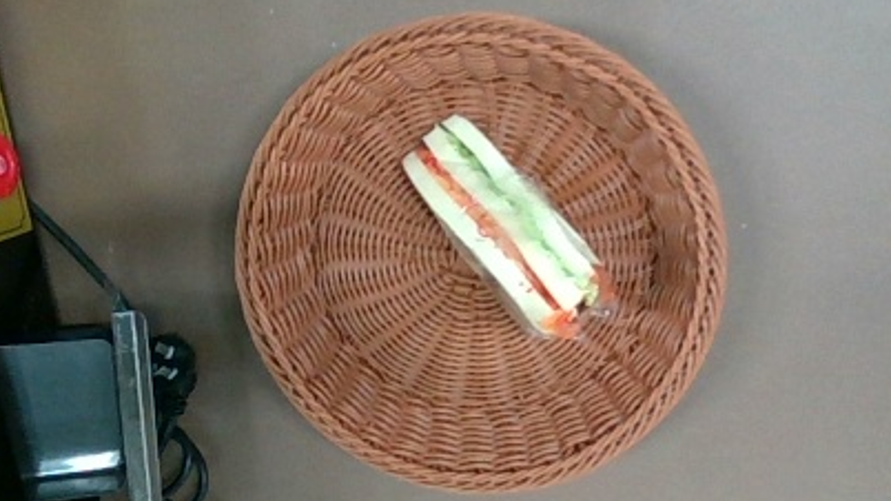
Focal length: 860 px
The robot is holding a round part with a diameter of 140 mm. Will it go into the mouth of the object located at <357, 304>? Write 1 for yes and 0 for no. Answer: 1
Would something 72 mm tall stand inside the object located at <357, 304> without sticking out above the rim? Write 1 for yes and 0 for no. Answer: 0
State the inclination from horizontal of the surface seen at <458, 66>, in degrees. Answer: About 55°.
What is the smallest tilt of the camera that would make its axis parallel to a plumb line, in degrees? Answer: About 15°.
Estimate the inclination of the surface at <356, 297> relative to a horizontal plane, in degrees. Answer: About 2°.
